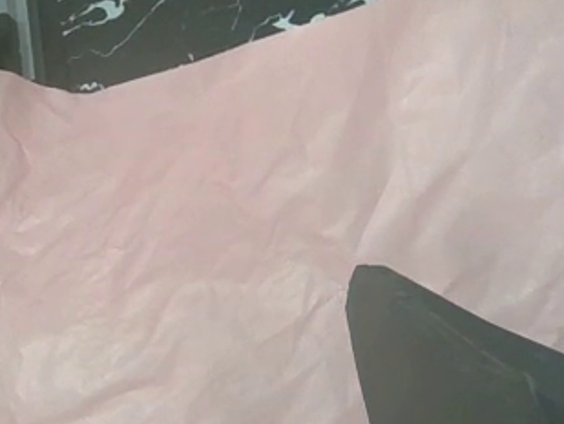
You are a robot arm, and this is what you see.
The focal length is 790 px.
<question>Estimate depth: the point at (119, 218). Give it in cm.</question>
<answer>Maybe 45 cm.</answer>
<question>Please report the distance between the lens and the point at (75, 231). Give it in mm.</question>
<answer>454 mm from the camera.</answer>
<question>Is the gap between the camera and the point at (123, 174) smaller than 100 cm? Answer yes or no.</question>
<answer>Yes.</answer>
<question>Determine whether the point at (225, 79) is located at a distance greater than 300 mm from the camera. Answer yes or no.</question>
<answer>Yes.</answer>
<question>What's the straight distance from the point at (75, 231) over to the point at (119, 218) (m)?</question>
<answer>Somewhere around 0.03 m.</answer>
